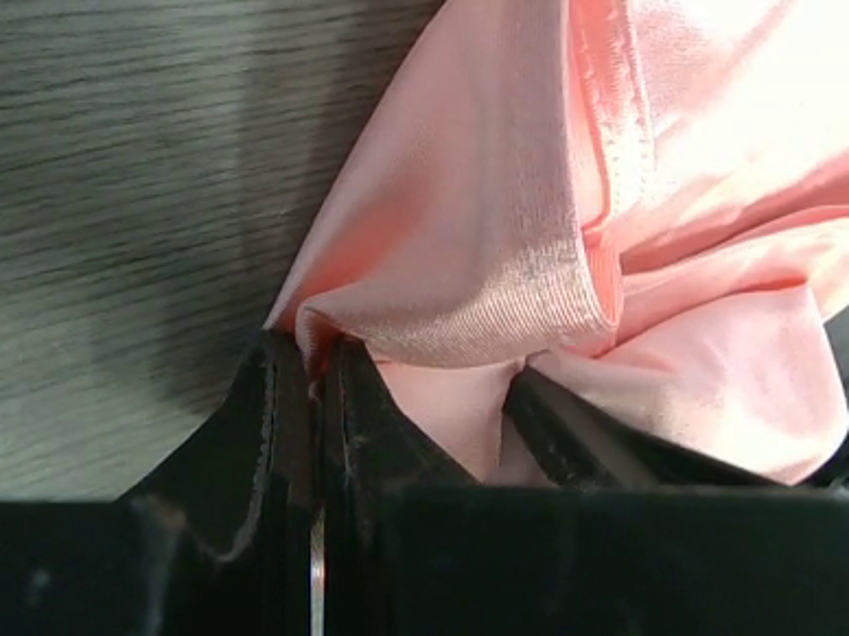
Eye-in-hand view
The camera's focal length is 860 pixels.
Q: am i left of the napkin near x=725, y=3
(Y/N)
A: Y
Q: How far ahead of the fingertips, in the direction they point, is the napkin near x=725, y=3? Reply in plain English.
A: That'd be 2.3 inches.
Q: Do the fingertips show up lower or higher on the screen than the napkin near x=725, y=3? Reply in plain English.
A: In the photo, the fingertips appear lower than the napkin near x=725, y=3.
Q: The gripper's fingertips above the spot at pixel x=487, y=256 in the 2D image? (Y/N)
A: N.
